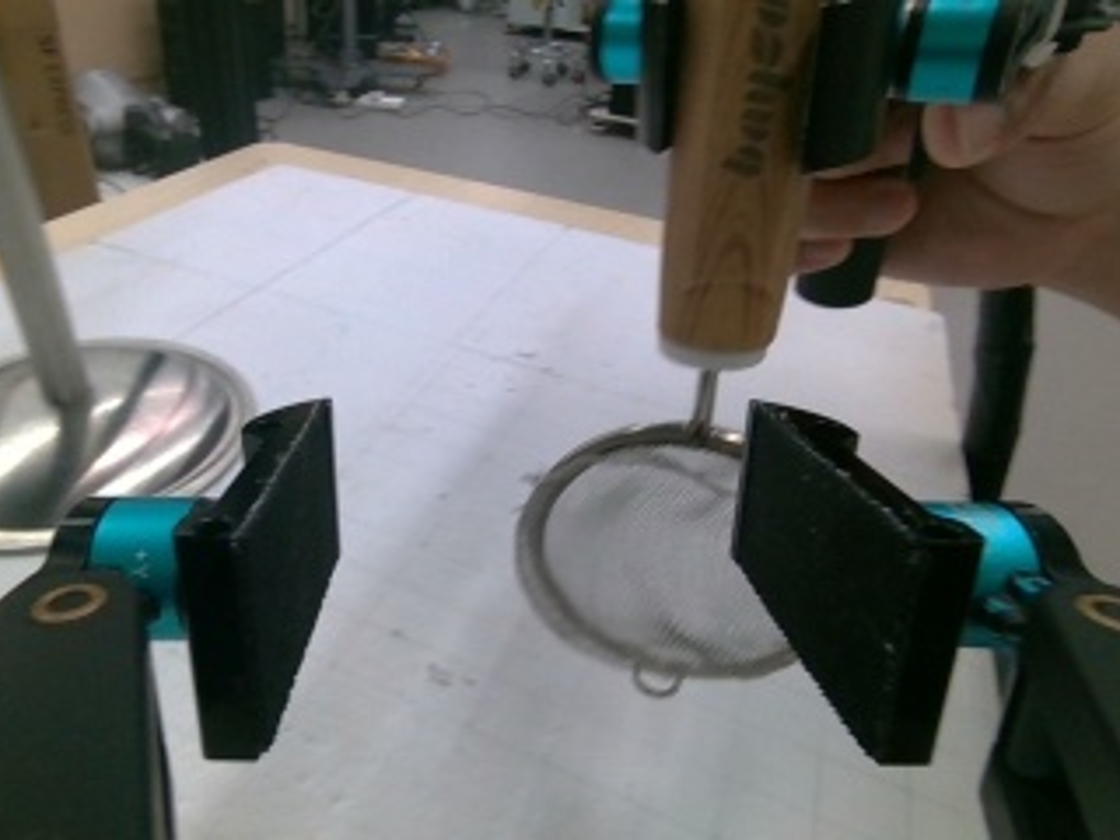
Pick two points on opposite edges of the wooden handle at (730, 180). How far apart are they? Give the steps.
Real size ≈ 2.0 cm
Edges: (669, 175), (801, 187)
Apparent size = √((801 - 669)² + (187 - 175)²) = 133 px
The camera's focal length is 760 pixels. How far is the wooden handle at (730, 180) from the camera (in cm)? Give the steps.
Distance = focal length · real size / apparent size = 760 · 2.0 / 133 = 11.4 cm
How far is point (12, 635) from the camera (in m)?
0.064
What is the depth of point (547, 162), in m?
2.815
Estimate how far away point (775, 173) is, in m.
0.111
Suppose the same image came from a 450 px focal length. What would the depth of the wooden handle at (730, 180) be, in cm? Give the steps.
Distance = focal length · real size / apparent size = 450 · 2.0 / 133 = 6.8 cm
